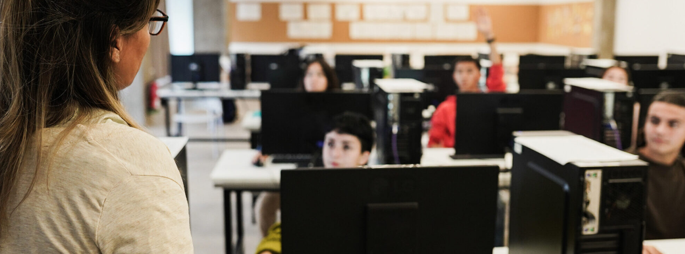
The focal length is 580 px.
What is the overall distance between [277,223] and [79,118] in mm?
1240

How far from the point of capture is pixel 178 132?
674cm

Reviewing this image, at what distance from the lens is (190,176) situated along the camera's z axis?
5.36 metres

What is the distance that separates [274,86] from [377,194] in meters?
4.33

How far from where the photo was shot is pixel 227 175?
2923 mm

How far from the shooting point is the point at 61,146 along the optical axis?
0.70 meters

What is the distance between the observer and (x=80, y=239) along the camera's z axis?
0.70m

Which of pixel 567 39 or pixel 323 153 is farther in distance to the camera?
pixel 567 39

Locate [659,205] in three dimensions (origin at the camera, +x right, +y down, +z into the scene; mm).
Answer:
(1279, 315, 2321)

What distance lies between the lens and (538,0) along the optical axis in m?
11.9

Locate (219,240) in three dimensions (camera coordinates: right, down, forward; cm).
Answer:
(-79, 73, 376)

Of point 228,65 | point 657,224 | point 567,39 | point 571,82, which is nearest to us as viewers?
point 657,224

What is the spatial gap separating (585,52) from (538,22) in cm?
260

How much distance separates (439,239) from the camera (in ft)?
4.65

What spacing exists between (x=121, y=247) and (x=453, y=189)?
2.85ft

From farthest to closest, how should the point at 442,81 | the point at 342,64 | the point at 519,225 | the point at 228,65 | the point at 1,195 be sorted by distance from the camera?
the point at 228,65 > the point at 342,64 > the point at 442,81 > the point at 519,225 > the point at 1,195

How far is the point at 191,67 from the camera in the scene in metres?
6.50

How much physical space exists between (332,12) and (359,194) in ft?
34.7

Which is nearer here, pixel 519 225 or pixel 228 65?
pixel 519 225

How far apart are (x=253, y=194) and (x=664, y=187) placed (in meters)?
2.74

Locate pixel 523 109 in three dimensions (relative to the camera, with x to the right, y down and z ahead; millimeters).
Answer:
(947, -93, 3021)

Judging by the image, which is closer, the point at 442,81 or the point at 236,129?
the point at 442,81

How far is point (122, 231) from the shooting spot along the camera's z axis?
70cm
